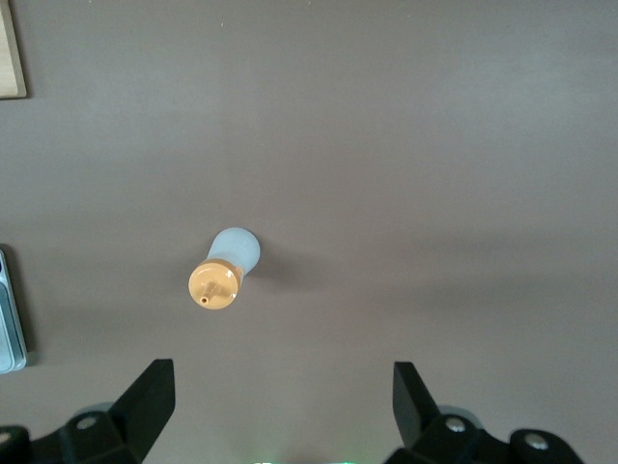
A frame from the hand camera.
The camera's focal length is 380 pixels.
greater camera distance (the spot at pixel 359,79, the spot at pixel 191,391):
the spot at pixel 191,391
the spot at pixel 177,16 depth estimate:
490 millimetres
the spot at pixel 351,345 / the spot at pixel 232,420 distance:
239 millimetres
